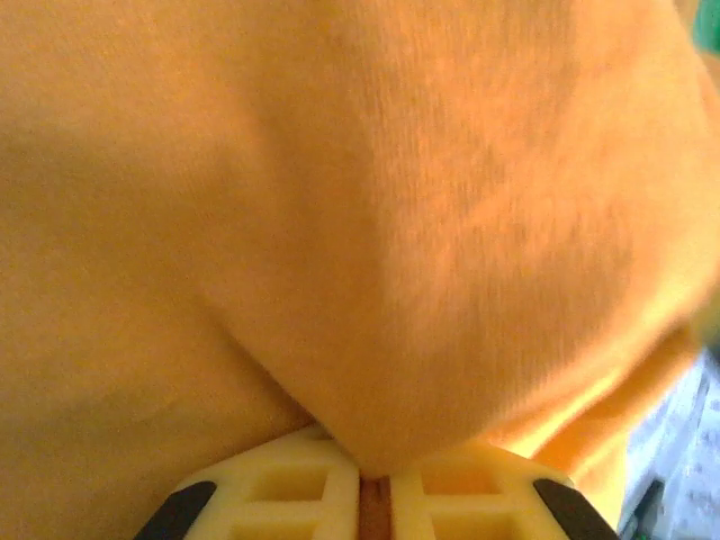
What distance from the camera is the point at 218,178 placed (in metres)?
0.067

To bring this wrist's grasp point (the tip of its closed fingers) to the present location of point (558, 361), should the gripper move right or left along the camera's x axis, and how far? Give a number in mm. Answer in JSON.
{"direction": "right", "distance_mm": 30}

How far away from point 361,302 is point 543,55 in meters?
0.049

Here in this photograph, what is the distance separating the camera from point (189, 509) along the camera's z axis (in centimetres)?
5.8

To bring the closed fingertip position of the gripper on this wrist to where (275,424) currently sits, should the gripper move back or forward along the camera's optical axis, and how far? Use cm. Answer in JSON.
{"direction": "back", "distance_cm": 1.9}

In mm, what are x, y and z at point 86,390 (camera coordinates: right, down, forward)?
(-41, 18, 64)

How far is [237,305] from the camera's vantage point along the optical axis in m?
0.070

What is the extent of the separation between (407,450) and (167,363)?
0.040 m

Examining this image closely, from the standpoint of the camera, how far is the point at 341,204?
67mm

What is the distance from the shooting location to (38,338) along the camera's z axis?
2.41 inches

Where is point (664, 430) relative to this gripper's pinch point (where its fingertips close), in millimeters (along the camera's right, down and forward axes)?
(307, 130, 357)

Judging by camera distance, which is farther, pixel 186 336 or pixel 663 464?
pixel 663 464

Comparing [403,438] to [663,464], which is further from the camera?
[663,464]

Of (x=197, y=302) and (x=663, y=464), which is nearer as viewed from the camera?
(x=197, y=302)

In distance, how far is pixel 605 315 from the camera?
71 mm

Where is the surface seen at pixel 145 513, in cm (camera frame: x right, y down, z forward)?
(-3.5, 3.9, 7.0)

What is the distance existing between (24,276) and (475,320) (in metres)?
0.065

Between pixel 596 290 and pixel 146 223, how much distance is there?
7.1cm

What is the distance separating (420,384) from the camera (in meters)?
0.067

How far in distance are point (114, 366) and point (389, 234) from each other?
0.150 ft

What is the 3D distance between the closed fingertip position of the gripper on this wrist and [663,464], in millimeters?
558

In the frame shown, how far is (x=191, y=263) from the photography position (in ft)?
0.225

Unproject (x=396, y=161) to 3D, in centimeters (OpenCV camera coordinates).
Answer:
(0.5, -1.6, 6.5)

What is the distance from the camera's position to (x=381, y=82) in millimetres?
64

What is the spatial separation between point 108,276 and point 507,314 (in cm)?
6.1
